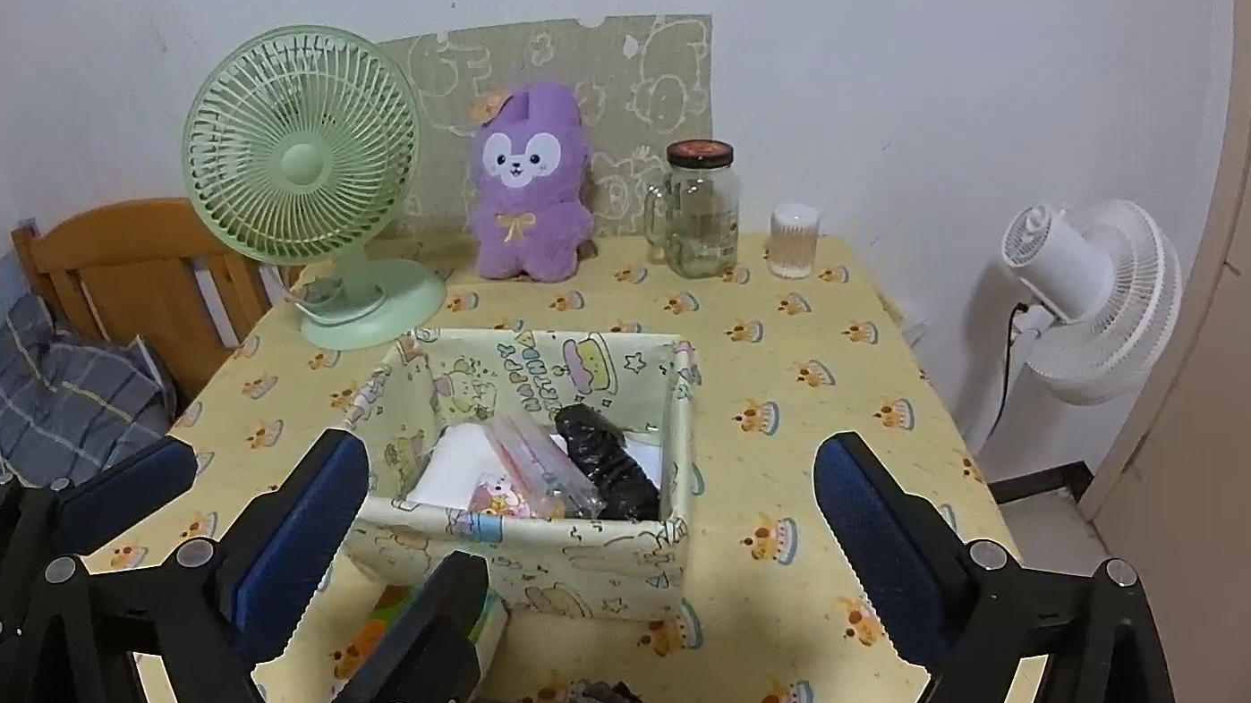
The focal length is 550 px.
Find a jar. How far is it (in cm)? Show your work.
Position in the image: (691, 214)
Edge pixels: (645, 208), (737, 210)
Size in the image = √((737 - 645)² + (210 - 208)²) = 92 px
Physical size ≈ 10.2 cm
Distance = focal length · physical size / size in the image = 550 · 10.2 / 92 = 61.0 cm
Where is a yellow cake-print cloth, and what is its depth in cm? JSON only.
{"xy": [775, 682], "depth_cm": 22.2}
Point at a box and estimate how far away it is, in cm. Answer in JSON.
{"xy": [586, 569], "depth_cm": 24.0}
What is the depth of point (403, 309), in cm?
56.4
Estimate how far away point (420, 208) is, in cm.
71.7
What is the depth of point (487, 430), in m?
0.351
